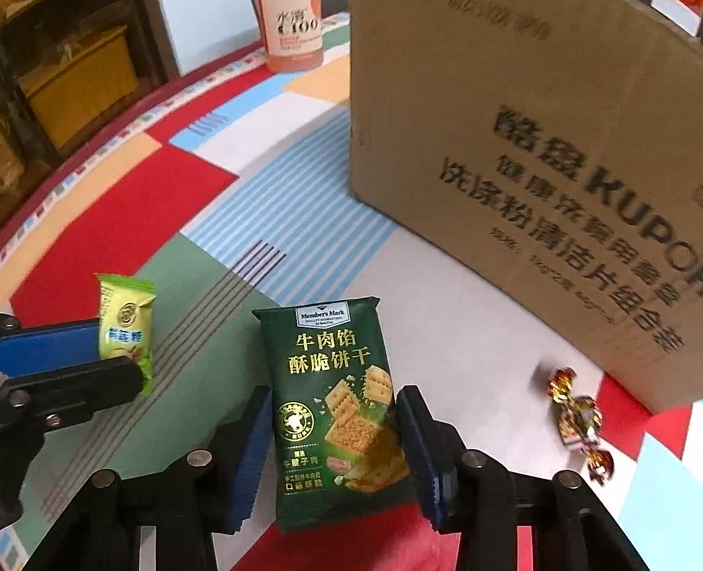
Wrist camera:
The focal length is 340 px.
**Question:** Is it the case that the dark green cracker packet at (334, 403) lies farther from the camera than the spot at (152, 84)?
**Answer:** no

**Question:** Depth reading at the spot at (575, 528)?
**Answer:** 0.046 metres

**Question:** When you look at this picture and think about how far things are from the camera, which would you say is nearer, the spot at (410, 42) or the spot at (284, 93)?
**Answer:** the spot at (410, 42)

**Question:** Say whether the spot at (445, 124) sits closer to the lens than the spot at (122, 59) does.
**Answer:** yes

